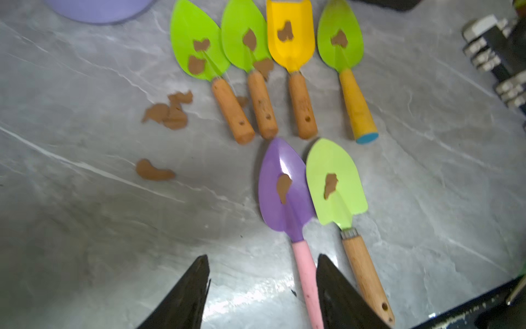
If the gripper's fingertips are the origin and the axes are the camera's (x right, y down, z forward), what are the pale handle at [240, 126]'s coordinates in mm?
-23, -87, 103
